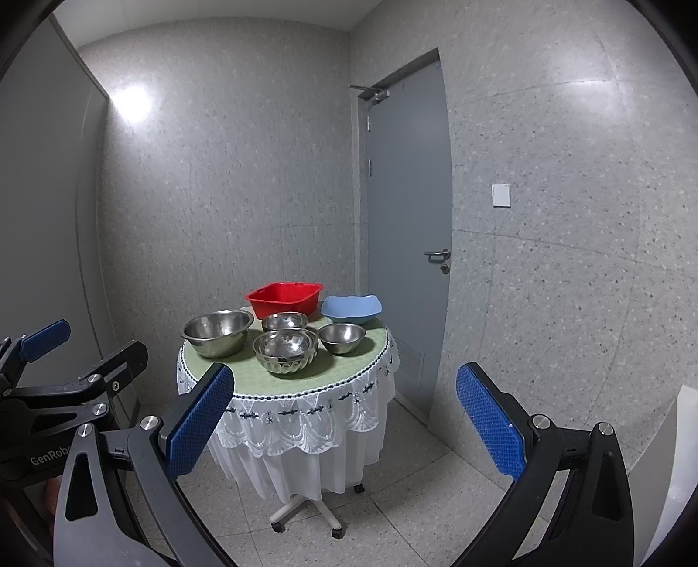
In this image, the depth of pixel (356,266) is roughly 235 centimetres.
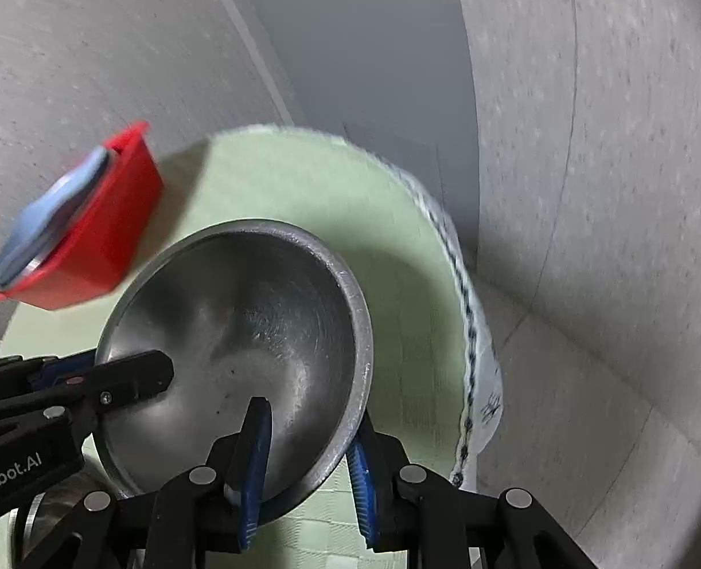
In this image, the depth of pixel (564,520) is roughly 76 centimetres.
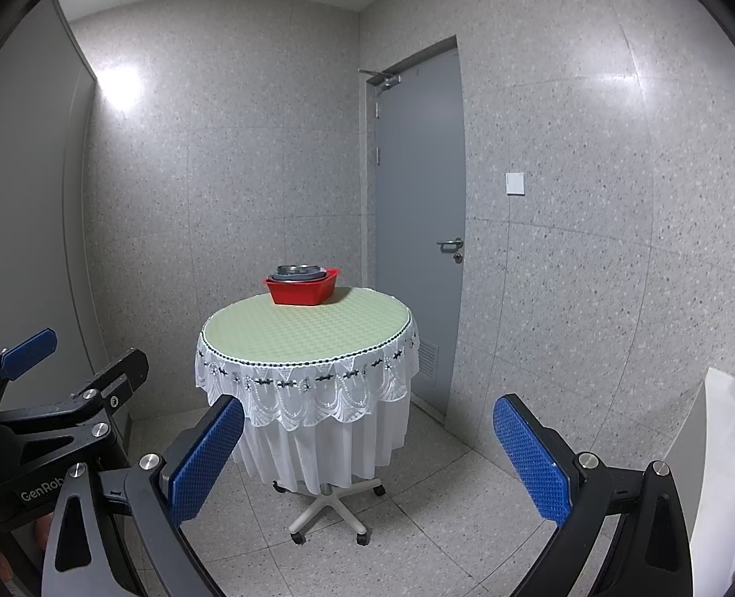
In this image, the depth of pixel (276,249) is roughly 209 centimetres.
